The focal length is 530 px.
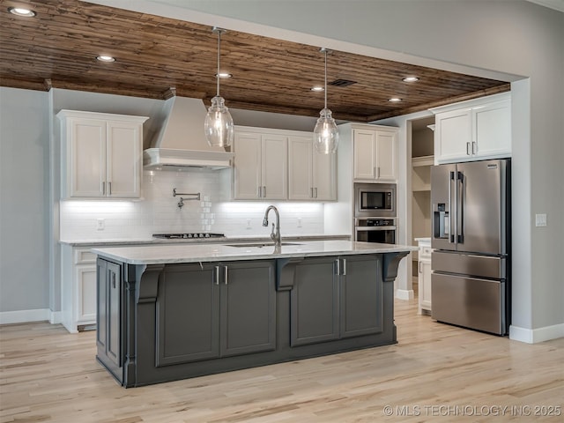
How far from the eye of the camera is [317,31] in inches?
145

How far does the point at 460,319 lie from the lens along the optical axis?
18.1 feet

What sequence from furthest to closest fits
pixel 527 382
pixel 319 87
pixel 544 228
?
pixel 319 87
pixel 544 228
pixel 527 382

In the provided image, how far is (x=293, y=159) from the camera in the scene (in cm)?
715

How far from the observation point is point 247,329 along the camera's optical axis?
13.4 ft

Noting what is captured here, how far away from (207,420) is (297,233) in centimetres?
459

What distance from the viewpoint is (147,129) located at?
645cm

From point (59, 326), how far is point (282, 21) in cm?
408

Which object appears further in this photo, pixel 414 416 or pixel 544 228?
pixel 544 228

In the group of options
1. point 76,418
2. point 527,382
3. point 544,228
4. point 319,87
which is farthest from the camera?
point 319,87

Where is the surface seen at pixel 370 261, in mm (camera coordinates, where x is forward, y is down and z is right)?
(4723, 441, 784)

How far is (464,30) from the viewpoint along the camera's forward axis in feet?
14.5

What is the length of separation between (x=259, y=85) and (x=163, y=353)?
11.2 ft

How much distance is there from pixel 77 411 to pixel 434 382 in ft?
7.80

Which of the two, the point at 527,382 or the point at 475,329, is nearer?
the point at 527,382

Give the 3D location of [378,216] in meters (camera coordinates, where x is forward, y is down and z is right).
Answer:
(7.39, 0.07, 1.34)

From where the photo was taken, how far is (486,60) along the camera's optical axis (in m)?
4.58

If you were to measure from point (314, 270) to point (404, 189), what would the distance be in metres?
3.44

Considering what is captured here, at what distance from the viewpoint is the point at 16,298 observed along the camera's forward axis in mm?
5848

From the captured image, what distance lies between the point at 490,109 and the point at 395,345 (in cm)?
263

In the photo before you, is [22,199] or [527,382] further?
[22,199]

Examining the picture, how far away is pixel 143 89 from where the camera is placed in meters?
6.23

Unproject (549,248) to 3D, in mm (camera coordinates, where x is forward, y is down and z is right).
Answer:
(5102, 358, 2558)
